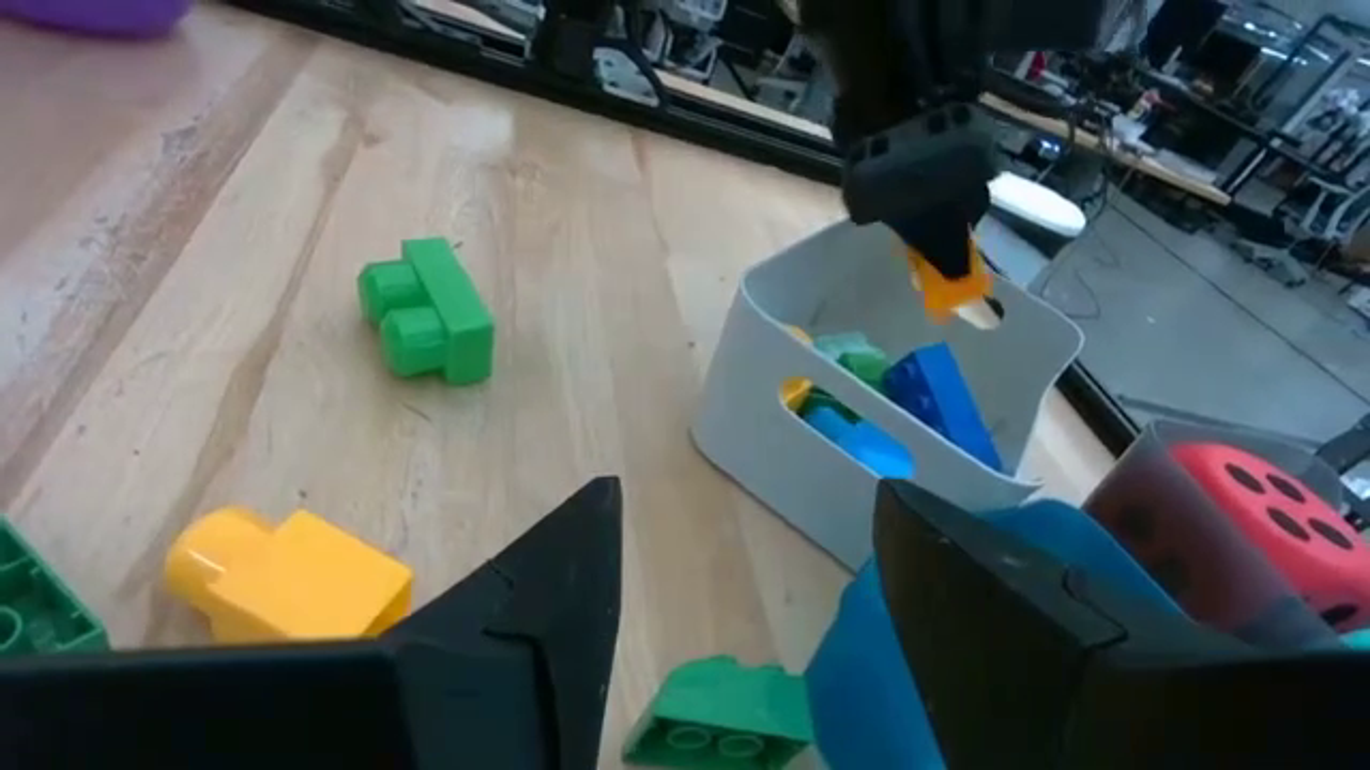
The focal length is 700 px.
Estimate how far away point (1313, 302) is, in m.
4.586
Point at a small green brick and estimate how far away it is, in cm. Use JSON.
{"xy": [724, 719], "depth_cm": 18.6}
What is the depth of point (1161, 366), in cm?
327.1
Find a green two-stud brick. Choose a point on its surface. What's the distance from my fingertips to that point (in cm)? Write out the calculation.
Where the fingertips would meet: pixel (759, 509), depth ≈ 10.9 cm
Green two-stud brick: pixel (424, 309), depth ≈ 27.4 cm
Ahead = object depth - fingertip depth = 27.4 - 10.9 = 16.5 cm
Right of the fingertips ≈ -11.6 cm
Down from the fingertips ≈ -5.1 cm
Straight-line distance = sqrt(ahead^2 + right^2 + down^2) = sqrt(16.5^2 + (-11.6)^2 + (-5.1)^2) = 20.8 cm
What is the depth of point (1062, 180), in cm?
285.3
